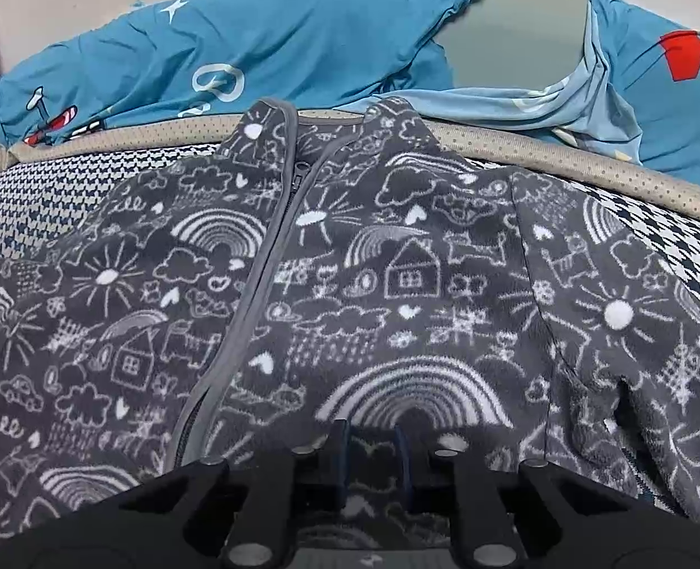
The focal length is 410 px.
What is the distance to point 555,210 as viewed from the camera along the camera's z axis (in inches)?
9.11

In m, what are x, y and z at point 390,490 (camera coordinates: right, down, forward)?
(0.016, 0.081, 0.150)

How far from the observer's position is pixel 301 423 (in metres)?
0.175

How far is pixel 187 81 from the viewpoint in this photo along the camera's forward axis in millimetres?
430

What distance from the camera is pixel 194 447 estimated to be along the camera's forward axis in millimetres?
156

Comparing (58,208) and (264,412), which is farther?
(58,208)

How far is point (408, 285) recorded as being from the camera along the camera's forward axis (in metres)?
0.227

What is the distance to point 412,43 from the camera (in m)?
0.330

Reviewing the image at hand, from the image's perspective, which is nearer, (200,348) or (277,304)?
(200,348)

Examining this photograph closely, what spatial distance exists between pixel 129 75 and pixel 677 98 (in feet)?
2.022

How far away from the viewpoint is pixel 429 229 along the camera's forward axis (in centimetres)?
24.9

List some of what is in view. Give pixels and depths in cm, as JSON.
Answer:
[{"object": "jacket", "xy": [368, 281], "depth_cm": 23.2}]

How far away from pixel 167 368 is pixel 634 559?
208 millimetres

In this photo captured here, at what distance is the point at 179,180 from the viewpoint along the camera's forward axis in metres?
0.293

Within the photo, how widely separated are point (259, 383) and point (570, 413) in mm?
141

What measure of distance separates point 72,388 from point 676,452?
0.308 m

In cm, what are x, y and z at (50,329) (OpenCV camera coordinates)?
(-19.5, 2.2, 21.9)

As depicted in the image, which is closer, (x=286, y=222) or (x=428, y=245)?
(x=428, y=245)
